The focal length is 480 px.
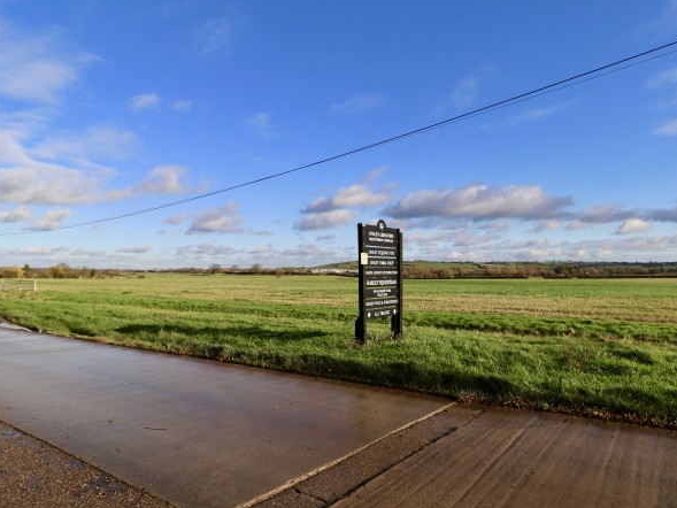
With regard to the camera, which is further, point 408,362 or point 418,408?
point 408,362

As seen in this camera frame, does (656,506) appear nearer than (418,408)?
Yes

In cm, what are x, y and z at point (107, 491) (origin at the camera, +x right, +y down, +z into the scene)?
(-165, 171, 345)

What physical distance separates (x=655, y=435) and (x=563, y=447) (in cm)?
108

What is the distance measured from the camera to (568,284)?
212ft

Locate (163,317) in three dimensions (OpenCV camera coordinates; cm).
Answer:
(-566, 211, 1579)

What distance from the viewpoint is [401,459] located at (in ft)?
13.2

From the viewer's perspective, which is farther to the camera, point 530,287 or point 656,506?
point 530,287

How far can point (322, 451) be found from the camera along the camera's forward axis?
13.9ft

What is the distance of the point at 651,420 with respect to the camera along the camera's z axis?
4.91 metres

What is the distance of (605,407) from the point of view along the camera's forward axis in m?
5.27

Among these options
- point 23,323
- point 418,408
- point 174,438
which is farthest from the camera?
point 23,323

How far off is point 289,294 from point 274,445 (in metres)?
33.7

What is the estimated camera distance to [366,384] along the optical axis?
688 centimetres

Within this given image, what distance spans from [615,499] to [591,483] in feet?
0.79

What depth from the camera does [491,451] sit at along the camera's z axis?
4155 mm

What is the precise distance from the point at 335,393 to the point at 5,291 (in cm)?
4020

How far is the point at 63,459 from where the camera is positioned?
4066mm

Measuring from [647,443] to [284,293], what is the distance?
35910mm

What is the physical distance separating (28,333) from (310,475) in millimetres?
12234

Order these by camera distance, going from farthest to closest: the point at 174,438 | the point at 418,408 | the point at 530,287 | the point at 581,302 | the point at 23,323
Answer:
the point at 530,287, the point at 581,302, the point at 23,323, the point at 418,408, the point at 174,438

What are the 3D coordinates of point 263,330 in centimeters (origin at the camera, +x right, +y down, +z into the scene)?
(-173, 181, 1125)

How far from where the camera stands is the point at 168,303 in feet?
81.2
